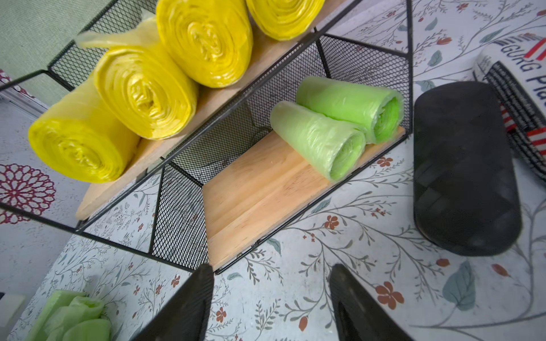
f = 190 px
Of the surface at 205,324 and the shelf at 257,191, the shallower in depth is the surface at 205,324.
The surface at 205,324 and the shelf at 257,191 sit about 19.6cm from each other.
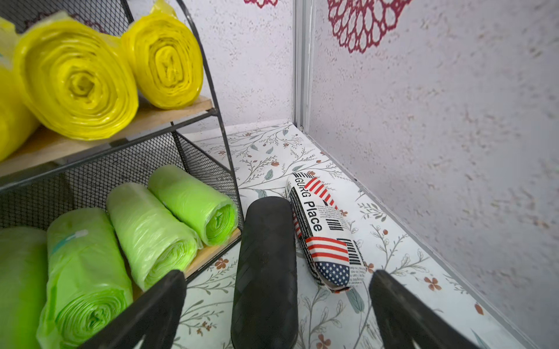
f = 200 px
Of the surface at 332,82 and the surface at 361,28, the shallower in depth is the surface at 361,28.
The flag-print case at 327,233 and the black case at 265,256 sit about 7.2cm from each other.
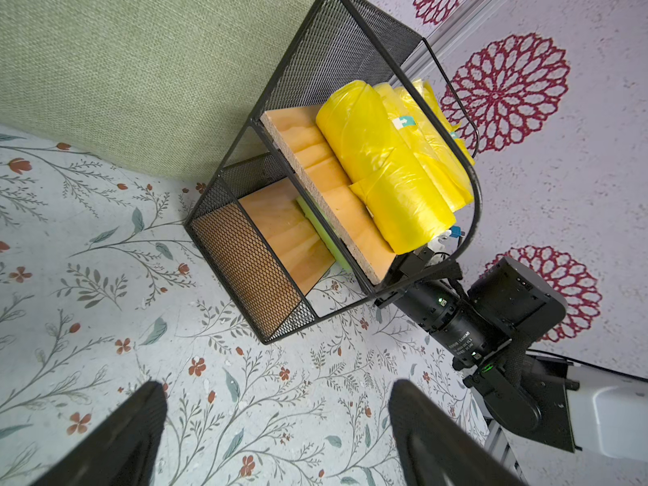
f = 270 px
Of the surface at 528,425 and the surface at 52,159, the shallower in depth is the surface at 52,159.
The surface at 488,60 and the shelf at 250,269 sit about 65.2cm from each other.
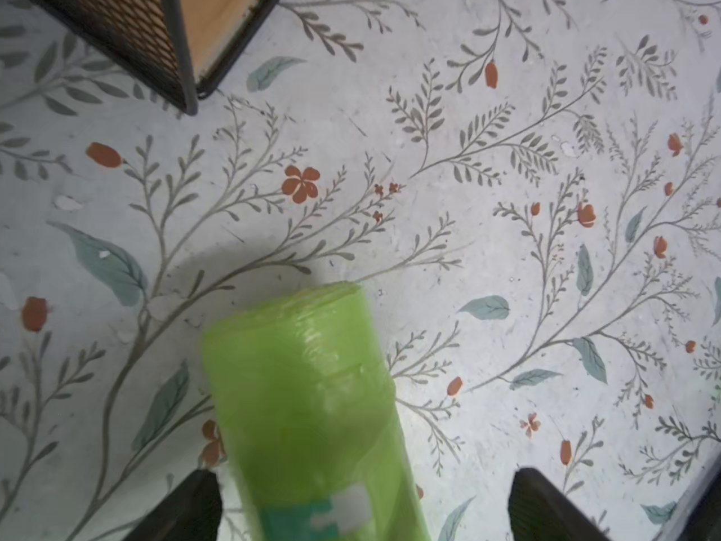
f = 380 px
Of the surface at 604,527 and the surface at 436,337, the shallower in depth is the surface at 436,337.
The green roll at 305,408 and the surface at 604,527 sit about 18.4cm from each other.
